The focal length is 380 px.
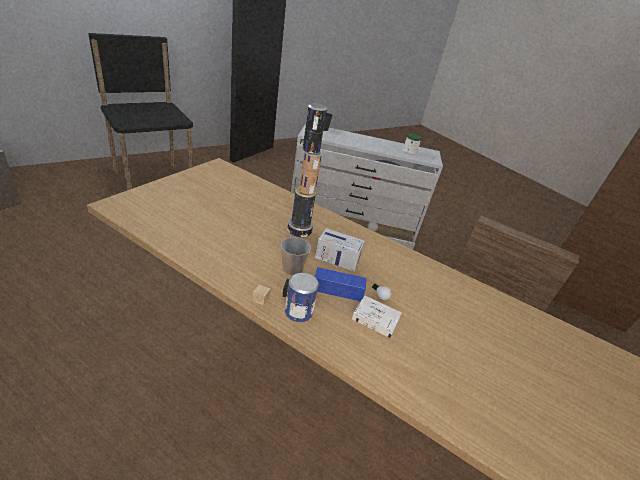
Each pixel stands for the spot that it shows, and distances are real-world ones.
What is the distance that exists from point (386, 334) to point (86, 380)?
1131 mm

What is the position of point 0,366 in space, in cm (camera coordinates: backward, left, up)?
(-137.3, 115.6, -45.8)

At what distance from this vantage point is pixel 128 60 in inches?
89.11

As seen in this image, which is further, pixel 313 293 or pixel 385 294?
pixel 385 294

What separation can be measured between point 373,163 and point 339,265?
1046 mm

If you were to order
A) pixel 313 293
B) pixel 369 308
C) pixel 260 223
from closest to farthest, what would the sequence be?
pixel 313 293 < pixel 369 308 < pixel 260 223

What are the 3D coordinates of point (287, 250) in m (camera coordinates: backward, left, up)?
(-1.130, 0.097, -0.031)

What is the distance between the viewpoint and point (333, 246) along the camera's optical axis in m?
1.144

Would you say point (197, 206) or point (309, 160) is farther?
point (197, 206)

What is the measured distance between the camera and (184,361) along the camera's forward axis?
1505mm

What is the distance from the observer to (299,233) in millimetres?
1255

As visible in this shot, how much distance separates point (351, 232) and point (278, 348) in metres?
0.636

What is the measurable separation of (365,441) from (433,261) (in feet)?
2.264

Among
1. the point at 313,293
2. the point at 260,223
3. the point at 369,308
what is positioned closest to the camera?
the point at 313,293

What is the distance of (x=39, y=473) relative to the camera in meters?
1.129

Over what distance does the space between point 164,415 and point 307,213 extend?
86.5 cm

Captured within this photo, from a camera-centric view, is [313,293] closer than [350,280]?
Yes

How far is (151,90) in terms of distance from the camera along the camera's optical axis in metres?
2.427

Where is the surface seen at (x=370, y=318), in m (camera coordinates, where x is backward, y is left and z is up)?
(-0.979, -0.130, -0.203)

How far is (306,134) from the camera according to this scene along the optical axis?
1087mm

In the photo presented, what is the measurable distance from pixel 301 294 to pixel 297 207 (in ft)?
1.271

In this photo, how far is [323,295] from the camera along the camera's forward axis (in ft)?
3.483

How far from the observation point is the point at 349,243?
1152 millimetres
